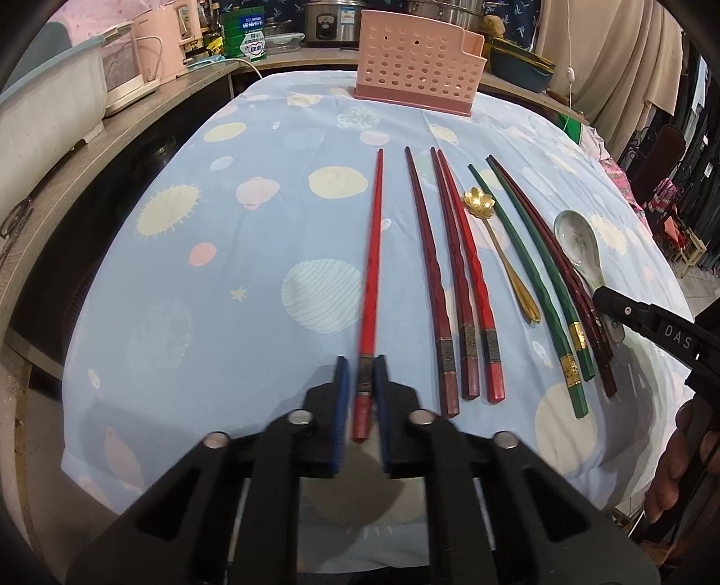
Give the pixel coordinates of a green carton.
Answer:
(250, 38)

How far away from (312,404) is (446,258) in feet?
0.408

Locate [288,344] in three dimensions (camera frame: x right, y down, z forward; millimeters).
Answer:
(-35, 26, 131)

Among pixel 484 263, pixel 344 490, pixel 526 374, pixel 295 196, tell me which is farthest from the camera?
pixel 295 196

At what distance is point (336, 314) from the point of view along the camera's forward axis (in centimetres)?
14.2

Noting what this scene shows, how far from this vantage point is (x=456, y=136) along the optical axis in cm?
27.2

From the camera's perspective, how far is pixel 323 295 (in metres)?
0.148

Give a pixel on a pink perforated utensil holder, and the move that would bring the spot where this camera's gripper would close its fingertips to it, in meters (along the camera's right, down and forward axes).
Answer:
(416,62), offset (0.076, -0.349, 0.147)

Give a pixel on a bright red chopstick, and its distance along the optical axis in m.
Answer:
(371,269), 0.157 m

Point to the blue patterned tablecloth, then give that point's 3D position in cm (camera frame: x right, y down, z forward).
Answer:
[224,279], at (-8.0, -0.7, 14.8)

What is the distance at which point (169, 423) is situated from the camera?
10.2 cm

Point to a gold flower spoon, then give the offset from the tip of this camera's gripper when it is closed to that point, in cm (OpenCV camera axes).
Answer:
[524,297], offset (10.3, -3.1, 2.1)

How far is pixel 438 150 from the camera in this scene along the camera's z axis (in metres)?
0.248

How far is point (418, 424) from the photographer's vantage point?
7.0cm

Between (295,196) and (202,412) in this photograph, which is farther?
(295,196)

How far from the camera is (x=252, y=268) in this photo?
0.505ft

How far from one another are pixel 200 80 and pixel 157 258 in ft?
1.414

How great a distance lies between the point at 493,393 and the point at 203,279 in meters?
0.173

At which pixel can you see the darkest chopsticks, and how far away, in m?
(580, 288), 0.162 m

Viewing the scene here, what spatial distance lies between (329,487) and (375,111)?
358 mm

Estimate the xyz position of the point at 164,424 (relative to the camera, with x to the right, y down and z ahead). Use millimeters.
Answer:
(-98, 66, 101)

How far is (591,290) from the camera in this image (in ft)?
0.536

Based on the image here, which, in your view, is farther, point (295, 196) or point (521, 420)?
point (295, 196)
